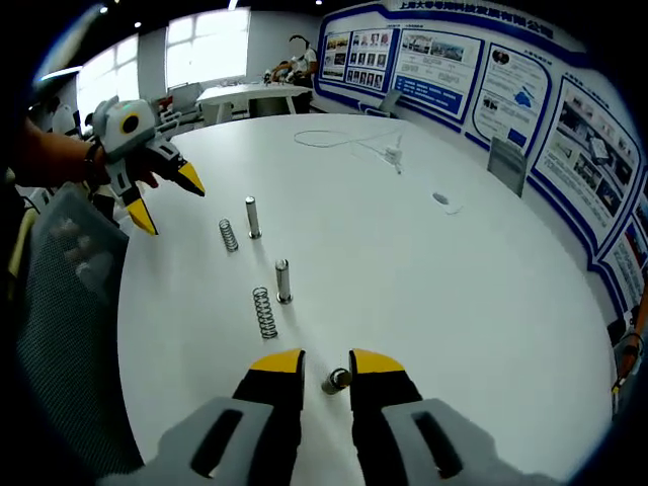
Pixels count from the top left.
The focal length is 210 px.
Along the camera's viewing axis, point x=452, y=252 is 30.1 centimeters out.
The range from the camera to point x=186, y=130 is 174.9 centimeters.
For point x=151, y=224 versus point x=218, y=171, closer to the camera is point x=151, y=224.
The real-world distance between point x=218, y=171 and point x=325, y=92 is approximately 425.5 centimeters.
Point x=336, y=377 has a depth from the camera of 12.1 centimeters.
